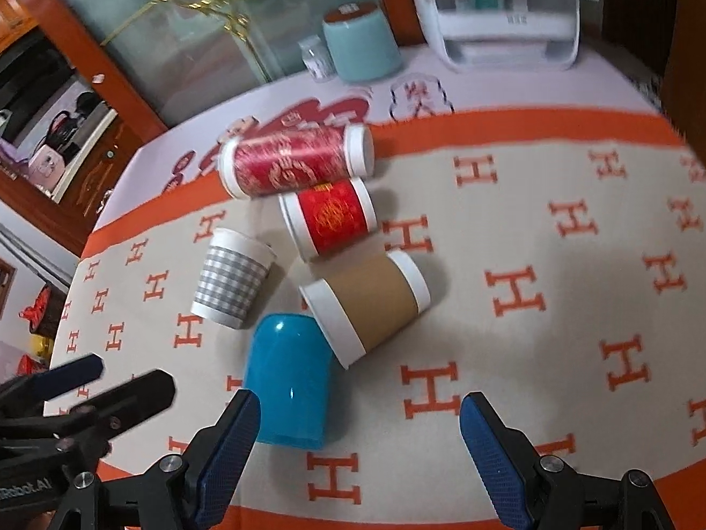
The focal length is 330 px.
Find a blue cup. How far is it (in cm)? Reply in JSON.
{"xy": [287, 381], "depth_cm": 23.2}
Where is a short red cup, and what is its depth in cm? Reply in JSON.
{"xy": [331, 217], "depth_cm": 28.2}
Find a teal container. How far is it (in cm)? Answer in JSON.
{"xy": [363, 42], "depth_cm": 37.9}
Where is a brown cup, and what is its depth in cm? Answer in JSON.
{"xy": [366, 302], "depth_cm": 23.2}
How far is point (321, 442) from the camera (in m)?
0.237
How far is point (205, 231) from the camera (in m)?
0.408
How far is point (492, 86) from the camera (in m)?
0.376
